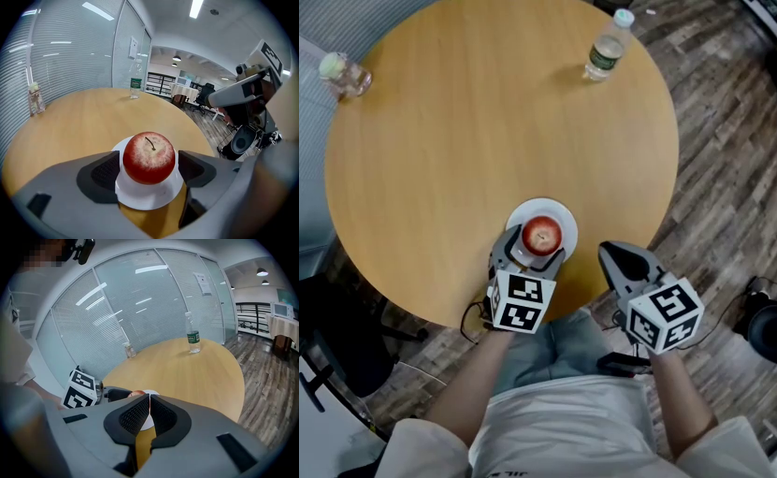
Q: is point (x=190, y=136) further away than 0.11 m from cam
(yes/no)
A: yes
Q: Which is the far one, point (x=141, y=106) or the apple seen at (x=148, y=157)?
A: point (x=141, y=106)
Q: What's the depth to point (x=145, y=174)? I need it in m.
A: 0.064 m
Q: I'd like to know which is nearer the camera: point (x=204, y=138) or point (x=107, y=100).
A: point (x=204, y=138)
